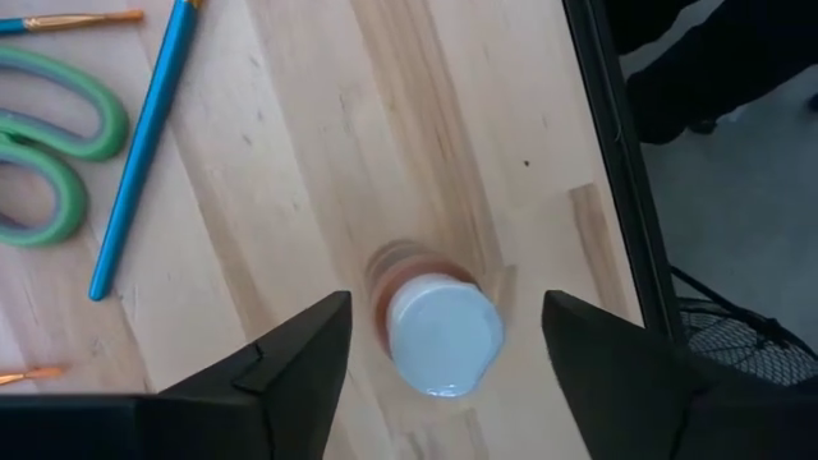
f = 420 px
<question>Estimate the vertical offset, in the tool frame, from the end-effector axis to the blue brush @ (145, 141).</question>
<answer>Up by 3 centimeters.</answer>
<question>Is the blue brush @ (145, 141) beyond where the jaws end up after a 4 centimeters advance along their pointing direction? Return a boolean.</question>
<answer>True</answer>
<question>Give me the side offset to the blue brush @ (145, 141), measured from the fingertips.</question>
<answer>Left by 12 centimeters.</answer>
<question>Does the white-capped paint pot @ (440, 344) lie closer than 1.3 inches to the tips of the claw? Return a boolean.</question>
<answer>True</answer>
